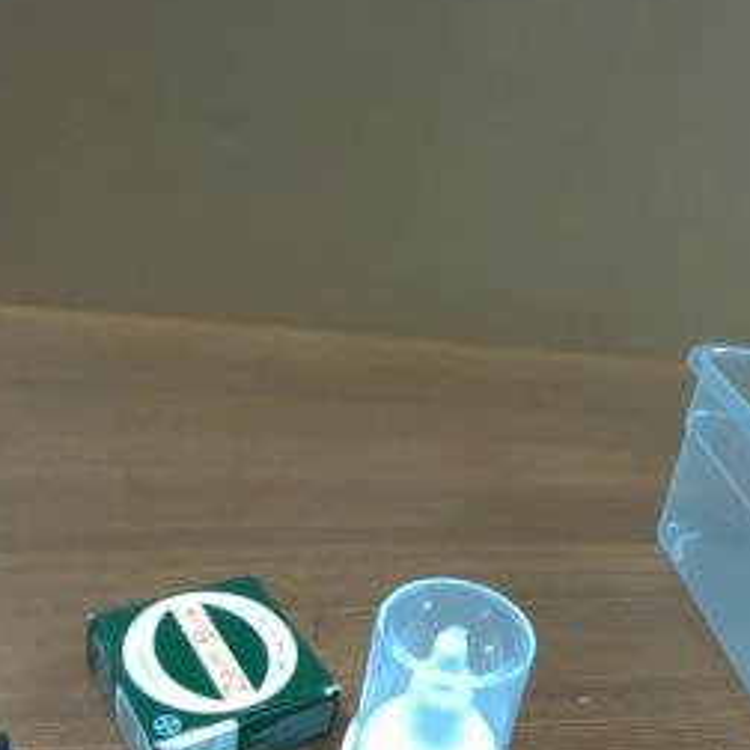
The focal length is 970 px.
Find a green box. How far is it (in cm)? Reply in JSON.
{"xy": [221, 691], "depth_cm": 30.8}
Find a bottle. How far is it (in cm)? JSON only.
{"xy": [450, 650], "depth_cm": 17.8}
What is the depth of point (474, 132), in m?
0.580
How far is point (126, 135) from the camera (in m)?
0.532
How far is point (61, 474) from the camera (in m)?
0.432
